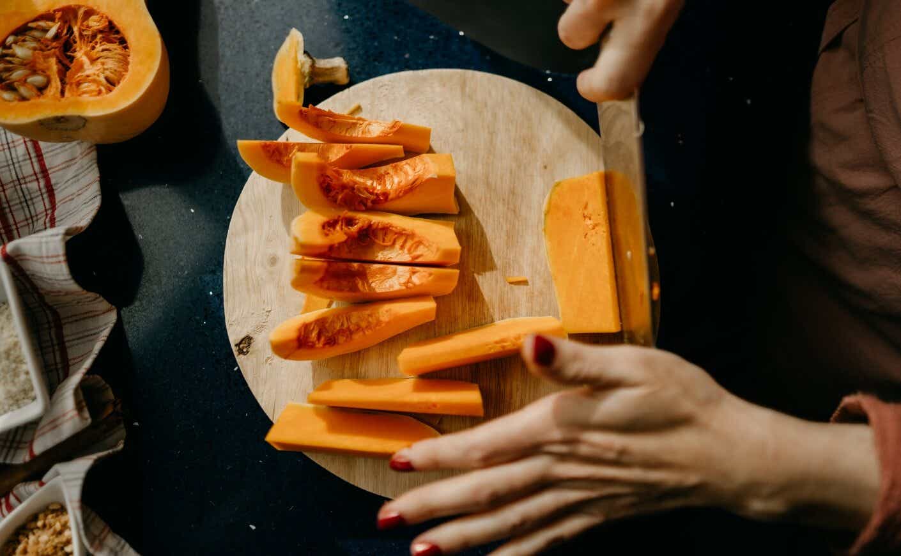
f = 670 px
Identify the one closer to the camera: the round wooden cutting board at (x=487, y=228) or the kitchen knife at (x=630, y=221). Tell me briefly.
The kitchen knife is nearer the lens.
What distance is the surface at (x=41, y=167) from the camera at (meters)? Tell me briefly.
About 0.575 meters.
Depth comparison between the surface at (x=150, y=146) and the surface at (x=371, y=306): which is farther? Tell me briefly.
It would be the surface at (x=150, y=146).
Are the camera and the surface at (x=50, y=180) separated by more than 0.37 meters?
Yes.
